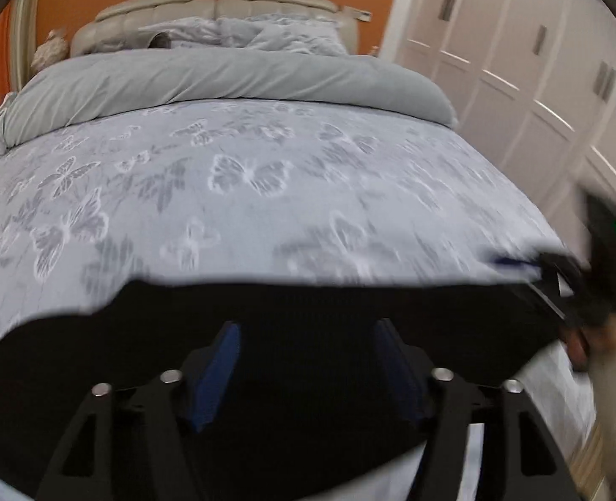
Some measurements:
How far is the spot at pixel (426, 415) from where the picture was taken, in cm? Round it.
6
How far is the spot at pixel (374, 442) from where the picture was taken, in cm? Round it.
17
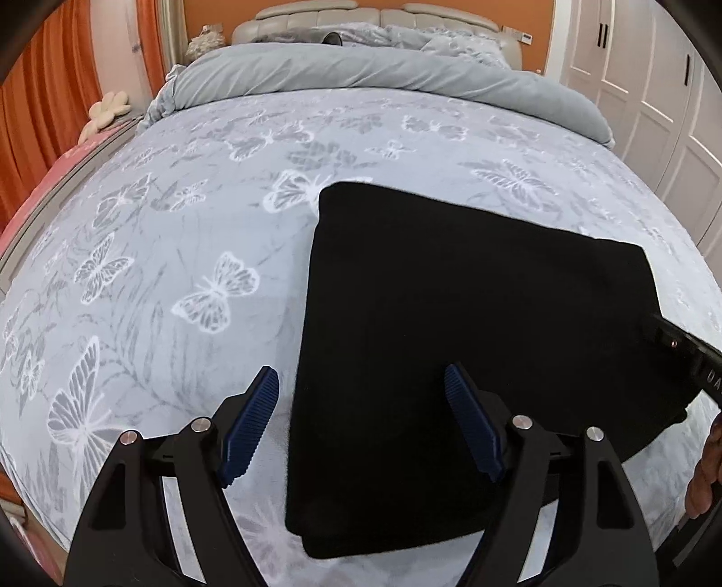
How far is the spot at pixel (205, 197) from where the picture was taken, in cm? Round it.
29
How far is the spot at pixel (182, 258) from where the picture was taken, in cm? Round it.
22
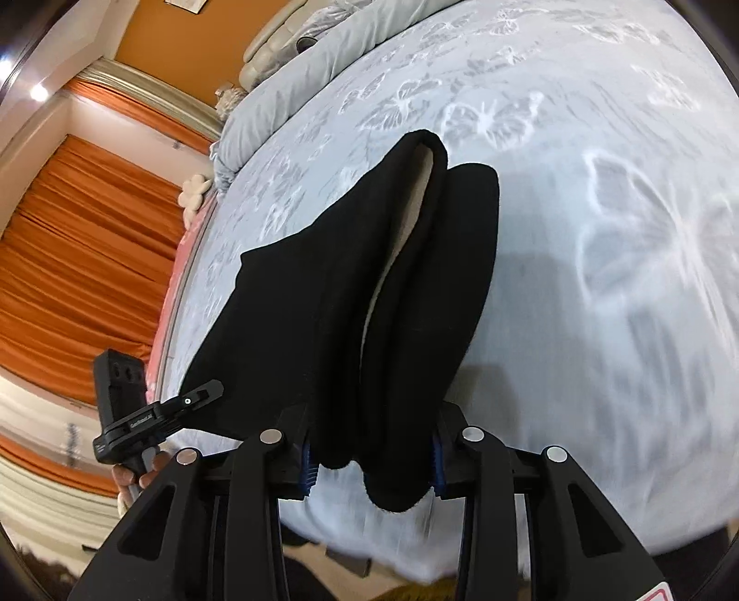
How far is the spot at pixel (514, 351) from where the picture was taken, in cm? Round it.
14
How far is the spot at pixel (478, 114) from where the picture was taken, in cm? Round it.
21
